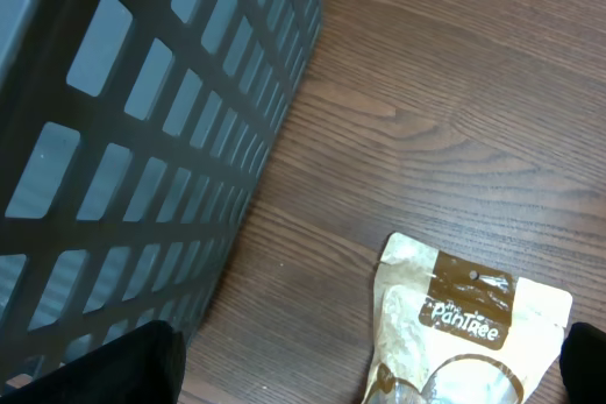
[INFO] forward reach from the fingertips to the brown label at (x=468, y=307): 166 mm.
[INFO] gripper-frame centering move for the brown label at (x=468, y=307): Right 87 mm / down 130 mm.
